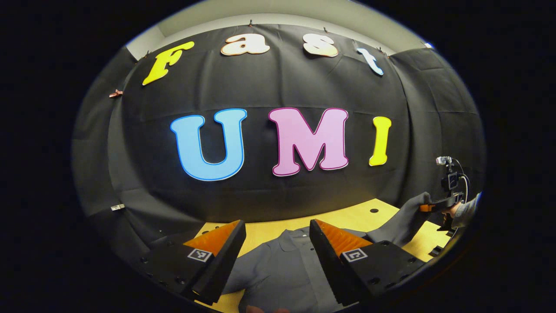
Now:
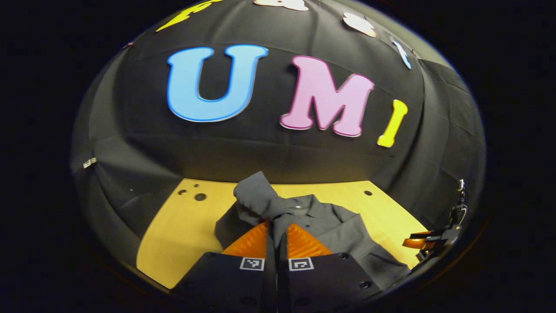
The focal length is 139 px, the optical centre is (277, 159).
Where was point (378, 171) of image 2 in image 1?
[382, 186]
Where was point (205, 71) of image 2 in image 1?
[204, 138]
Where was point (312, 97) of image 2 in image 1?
[294, 145]
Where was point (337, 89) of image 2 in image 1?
[314, 131]
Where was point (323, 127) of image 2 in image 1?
[310, 168]
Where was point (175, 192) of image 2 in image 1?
[199, 233]
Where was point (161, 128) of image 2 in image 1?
[179, 184]
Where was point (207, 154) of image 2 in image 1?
[221, 203]
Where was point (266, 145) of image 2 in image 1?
[267, 191]
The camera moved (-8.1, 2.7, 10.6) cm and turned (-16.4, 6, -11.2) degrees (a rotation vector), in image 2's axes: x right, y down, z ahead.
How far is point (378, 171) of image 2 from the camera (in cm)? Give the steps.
Match in image 1: (382, 186)
Lens distortion: too large to triangulate
Estimated depth ≈ 72.0 cm
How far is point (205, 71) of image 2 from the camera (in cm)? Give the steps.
Match in image 1: (204, 138)
Lens distortion: too large to triangulate
Estimated depth ≈ 30.4 cm
